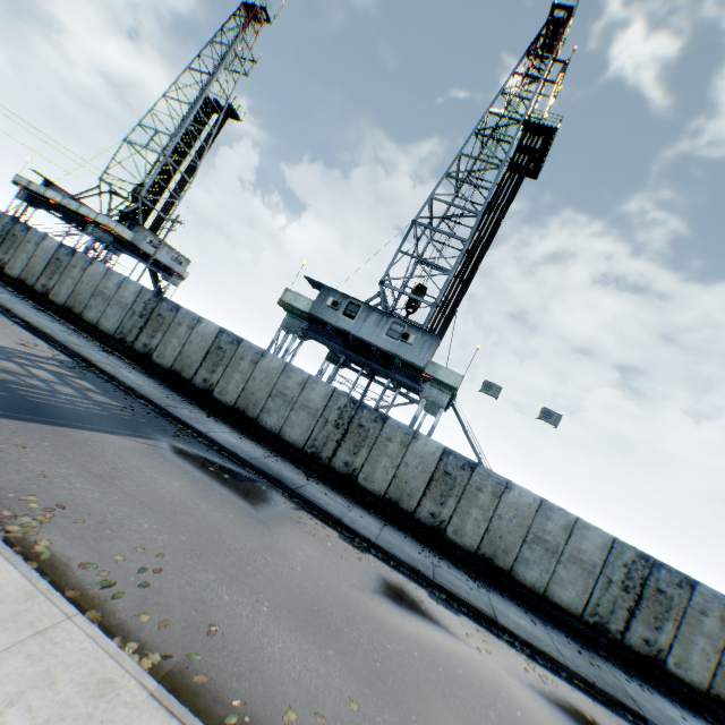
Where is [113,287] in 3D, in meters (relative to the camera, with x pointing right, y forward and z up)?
(-12.34, 17.98, 3.74)

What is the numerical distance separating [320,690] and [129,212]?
43.0 metres

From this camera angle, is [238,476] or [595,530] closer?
[238,476]

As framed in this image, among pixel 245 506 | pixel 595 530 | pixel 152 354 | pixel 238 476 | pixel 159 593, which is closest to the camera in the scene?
pixel 159 593

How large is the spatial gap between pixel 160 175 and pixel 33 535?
149ft

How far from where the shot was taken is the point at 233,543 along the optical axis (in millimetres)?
7117

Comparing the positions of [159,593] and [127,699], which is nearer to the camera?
[127,699]

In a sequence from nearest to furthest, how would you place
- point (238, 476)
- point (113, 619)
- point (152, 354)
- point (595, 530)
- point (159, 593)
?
point (113, 619), point (159, 593), point (238, 476), point (595, 530), point (152, 354)

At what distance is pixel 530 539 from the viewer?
1250cm

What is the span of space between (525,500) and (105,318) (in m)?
20.1

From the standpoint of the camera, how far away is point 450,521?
13.1 meters

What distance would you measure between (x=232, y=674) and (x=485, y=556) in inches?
417

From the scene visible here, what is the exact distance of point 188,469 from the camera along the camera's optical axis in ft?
30.6

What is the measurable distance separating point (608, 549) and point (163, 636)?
13.4m

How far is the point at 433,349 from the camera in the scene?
1819 centimetres

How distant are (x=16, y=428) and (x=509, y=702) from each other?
35.1 ft

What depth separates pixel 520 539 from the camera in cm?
1256

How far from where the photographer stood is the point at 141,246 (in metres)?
32.8

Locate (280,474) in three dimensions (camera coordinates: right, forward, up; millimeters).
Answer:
(-2761, 12188, -3751)

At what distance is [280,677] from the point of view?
4.66 meters

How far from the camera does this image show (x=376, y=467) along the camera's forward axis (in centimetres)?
1393

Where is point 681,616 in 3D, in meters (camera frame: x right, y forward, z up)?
(9.97, 11.34, -7.95)

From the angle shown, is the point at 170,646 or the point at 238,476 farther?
the point at 238,476
